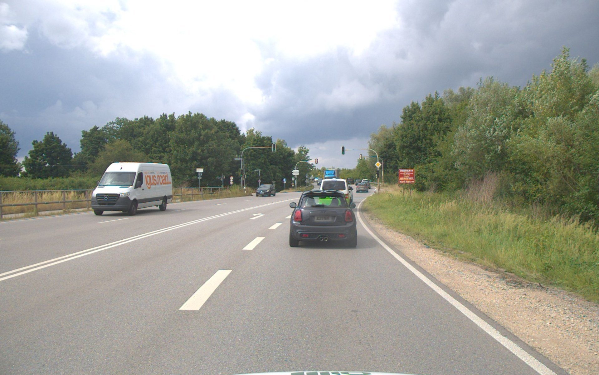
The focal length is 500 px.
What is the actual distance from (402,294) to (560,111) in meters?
13.9

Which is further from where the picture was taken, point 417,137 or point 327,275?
point 417,137

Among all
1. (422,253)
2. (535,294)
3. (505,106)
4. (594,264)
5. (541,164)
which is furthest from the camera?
(505,106)

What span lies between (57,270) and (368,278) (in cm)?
559

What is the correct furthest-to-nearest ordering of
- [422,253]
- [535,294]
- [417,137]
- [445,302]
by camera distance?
[417,137]
[422,253]
[535,294]
[445,302]

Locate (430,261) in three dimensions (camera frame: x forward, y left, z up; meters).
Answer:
(10.94, -2.73, -1.58)

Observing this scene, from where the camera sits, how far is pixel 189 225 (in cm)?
1958

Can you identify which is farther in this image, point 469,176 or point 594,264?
point 469,176

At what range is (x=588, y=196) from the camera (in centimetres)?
1599

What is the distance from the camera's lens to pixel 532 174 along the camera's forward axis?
20.2 m

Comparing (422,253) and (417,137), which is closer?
(422,253)

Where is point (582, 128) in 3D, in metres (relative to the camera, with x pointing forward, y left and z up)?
(16.72, -9.24, 1.75)

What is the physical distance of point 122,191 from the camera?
83.3 ft

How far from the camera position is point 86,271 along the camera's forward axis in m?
9.08

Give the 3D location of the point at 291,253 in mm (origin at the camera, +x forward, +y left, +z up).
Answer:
(11623, 298, -1508)

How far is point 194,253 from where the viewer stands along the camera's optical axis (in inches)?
454

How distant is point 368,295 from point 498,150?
19.1 m

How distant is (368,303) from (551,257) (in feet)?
19.3

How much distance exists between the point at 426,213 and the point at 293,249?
11089 millimetres

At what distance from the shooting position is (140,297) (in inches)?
271

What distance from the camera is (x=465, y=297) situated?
7.15 m

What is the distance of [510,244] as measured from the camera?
39.2ft

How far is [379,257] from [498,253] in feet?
9.27
